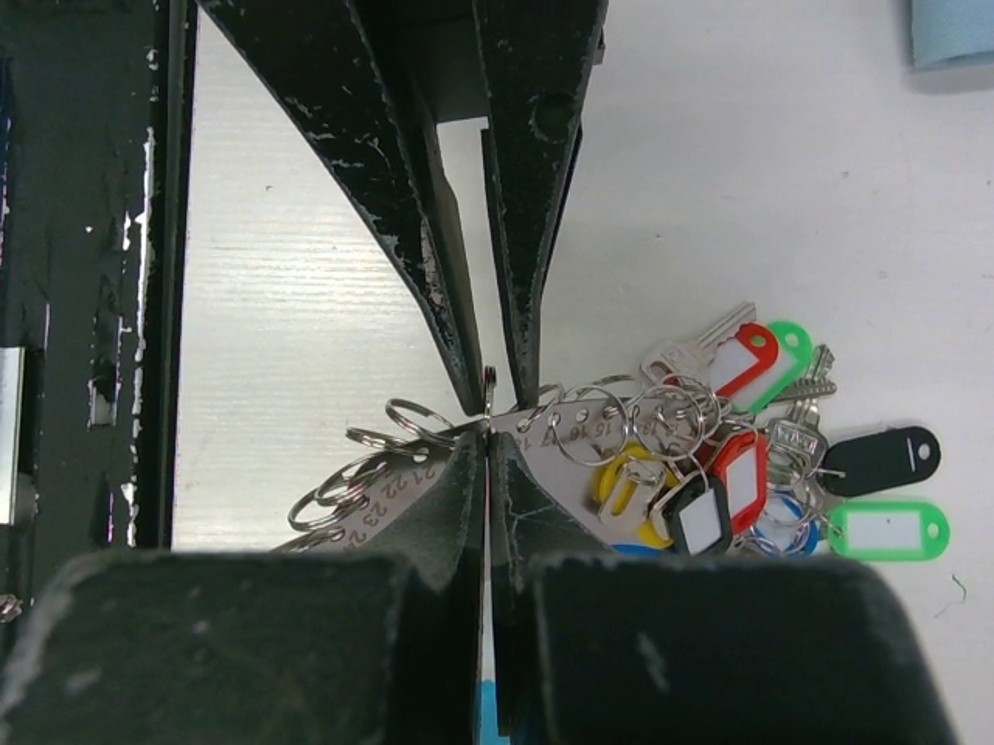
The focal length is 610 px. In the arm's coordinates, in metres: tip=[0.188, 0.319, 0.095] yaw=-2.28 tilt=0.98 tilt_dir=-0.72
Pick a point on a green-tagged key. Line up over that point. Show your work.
Green-tagged key: pixel (867, 531)
Where the gripper would land: (488, 438)
Offset right in the image ≈ 0.145 m
Offset up in the image ≈ -0.036 m
Image right, in the arm's axes = (cos(yaw), sin(yaw)) = (cos(-2.28), sin(-2.28)) = (-0.651, -0.759)
Image up, in the arm's axes = (-sin(yaw), cos(yaw)) = (0.759, -0.651)
Move = offset right * image right + offset up * image up = 0.145 * (-0.651, -0.759) + (-0.036) * (0.759, -0.651) = (-0.122, -0.087) m
New position = tip + move = (0.188, 0.319) + (-0.122, -0.087) = (0.066, 0.232) m
Distance to move = sqrt((-0.122)^2 + (-0.087)^2) = 0.150 m
Lined up before the move (within 0.02 m)? 0.150 >= 0.02, so no
